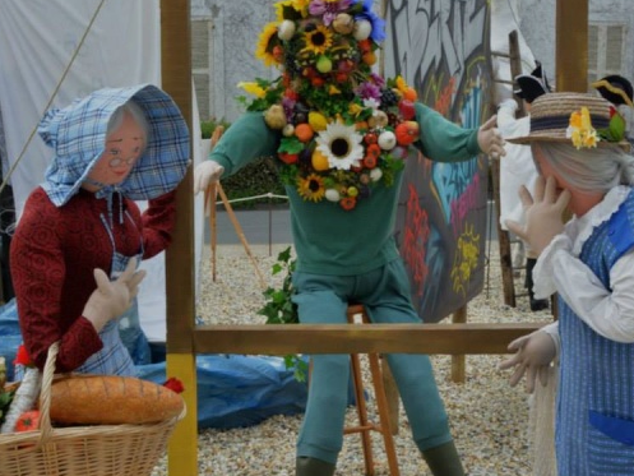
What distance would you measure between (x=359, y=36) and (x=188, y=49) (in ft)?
3.47

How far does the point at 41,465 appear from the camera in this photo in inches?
86.8

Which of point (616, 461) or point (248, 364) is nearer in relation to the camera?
point (616, 461)

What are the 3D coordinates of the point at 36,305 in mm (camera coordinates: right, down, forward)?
(-606, 146, 2410)

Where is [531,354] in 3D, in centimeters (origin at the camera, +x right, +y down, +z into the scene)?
(49, 26, 252)

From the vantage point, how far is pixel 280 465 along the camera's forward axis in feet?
15.0

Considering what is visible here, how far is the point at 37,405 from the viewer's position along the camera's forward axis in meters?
2.43

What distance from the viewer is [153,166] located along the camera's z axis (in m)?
2.66

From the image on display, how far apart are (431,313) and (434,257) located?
0.81 feet

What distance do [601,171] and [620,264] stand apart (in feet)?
0.78

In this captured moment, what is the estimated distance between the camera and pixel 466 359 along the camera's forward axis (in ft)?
20.5

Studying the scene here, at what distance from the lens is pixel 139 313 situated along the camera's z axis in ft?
19.8

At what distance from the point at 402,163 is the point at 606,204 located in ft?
4.89

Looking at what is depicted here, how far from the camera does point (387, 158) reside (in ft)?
12.0

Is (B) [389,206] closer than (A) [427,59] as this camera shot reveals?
Yes

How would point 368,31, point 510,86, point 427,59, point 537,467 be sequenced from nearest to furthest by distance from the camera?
1. point 537,467
2. point 368,31
3. point 427,59
4. point 510,86

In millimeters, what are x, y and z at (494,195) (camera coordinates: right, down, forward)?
(1168, -277, 7331)

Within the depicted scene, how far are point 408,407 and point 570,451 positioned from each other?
1.37m

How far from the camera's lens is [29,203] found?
99.1 inches

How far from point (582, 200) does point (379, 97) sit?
1493 millimetres

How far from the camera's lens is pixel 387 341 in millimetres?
2730

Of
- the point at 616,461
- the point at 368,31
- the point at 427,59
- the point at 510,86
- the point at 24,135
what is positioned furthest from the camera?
the point at 510,86

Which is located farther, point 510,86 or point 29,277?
point 510,86
